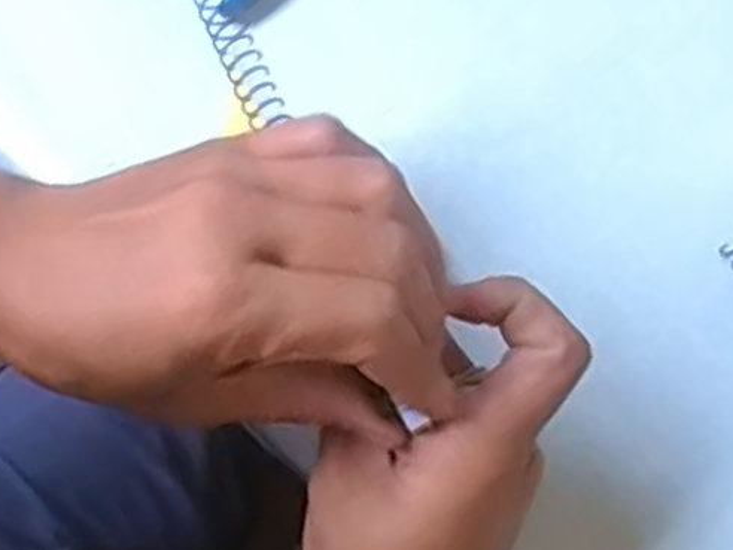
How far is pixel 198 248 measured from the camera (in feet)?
0.761

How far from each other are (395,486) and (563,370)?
5.4 centimetres

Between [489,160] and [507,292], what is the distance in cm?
11.6

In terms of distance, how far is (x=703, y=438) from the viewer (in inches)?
13.81

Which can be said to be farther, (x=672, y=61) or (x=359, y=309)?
(x=672, y=61)

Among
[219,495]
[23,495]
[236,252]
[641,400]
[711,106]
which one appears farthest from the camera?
[219,495]

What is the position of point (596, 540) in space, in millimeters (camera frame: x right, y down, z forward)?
(73, 84, 337)

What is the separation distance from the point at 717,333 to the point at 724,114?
92mm

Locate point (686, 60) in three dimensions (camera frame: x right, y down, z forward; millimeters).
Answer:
(127, -87, 408)

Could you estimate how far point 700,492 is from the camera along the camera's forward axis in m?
0.344

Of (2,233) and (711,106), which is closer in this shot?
(2,233)

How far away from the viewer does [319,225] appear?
0.244m

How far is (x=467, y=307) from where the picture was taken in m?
0.284

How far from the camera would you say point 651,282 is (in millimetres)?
372

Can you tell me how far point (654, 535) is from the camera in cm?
33.8

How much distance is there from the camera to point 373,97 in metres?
0.392

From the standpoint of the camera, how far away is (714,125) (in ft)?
1.304

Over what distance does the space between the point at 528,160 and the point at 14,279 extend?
0.211 m

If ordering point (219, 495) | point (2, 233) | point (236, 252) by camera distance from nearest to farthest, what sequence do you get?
1. point (236, 252)
2. point (2, 233)
3. point (219, 495)

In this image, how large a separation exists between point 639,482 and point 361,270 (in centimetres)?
15.4

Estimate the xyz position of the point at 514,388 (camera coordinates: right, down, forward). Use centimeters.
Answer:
(3.9, 2.9, 27.2)

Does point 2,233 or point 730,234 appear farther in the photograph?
point 730,234

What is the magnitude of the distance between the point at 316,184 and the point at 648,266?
0.169 m
